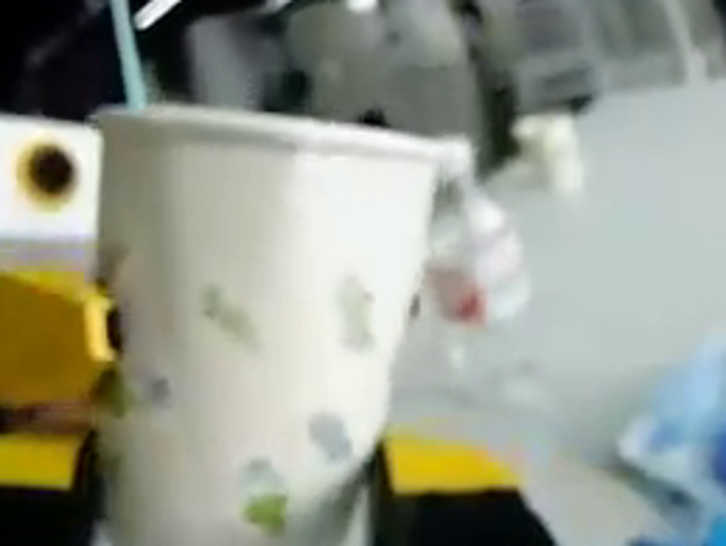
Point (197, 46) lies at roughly 482.2 cm from the camera.
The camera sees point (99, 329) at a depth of 7.7 cm.
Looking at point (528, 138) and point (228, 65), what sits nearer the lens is point (528, 138).
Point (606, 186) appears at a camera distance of 66.6 cm.
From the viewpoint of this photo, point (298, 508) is 8.3 cm away.
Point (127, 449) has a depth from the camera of 8.5 cm.
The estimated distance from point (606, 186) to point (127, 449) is 67.9 cm.
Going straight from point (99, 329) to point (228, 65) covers 525.4 cm.
